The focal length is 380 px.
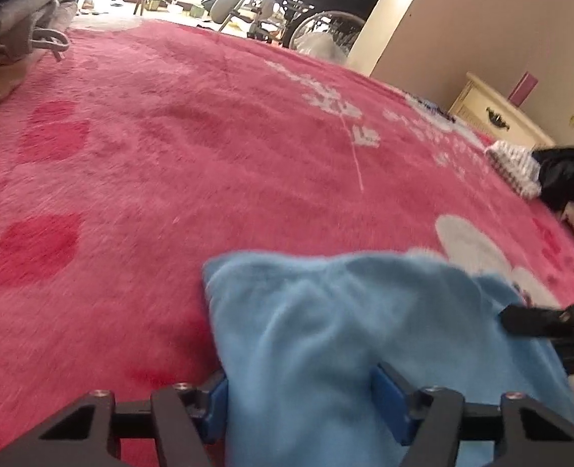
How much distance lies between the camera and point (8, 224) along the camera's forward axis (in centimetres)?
14.9

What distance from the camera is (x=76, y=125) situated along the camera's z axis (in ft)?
0.732

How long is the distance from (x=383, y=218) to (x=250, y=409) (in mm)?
194

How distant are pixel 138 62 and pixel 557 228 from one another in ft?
2.117

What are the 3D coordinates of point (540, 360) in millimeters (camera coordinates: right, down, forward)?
(155, 73, 181)

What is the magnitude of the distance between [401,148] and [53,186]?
345 mm

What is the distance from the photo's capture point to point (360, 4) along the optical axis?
164.4cm

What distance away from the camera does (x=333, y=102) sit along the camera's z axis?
415mm

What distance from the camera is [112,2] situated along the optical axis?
202.8 cm

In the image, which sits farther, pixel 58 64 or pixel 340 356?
pixel 58 64

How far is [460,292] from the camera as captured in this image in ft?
0.650

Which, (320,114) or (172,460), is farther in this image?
(320,114)

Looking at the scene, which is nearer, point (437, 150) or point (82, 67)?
point (82, 67)

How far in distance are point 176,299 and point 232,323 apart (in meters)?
0.030

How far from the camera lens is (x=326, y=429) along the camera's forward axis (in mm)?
125

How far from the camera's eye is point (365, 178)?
0.315 metres

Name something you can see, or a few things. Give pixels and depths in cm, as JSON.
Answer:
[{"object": "pink flowered blanket", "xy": [153, 165], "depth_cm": 22.4}, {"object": "light blue garment", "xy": [355, 321], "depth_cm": 16.3}, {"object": "nightstand", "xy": [497, 114], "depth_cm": 127.1}]

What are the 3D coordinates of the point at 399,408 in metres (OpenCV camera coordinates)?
(0.033, 0.051, 0.099)
